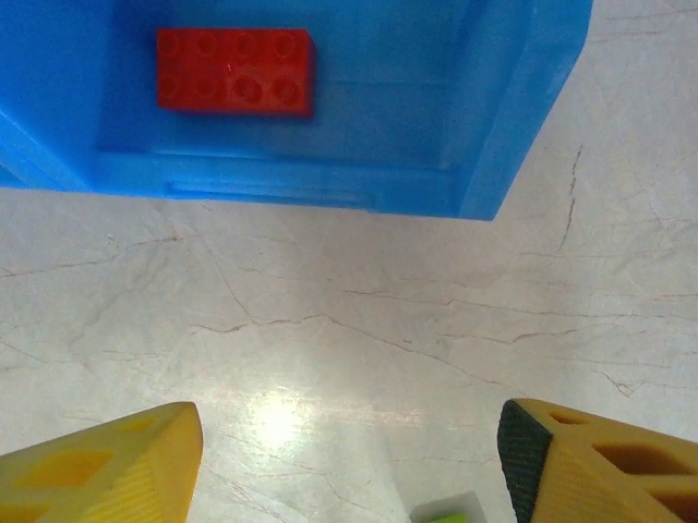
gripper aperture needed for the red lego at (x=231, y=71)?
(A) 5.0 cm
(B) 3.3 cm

B

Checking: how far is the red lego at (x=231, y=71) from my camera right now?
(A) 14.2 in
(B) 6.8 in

B

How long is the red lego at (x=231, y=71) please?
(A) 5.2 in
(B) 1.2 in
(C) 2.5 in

C

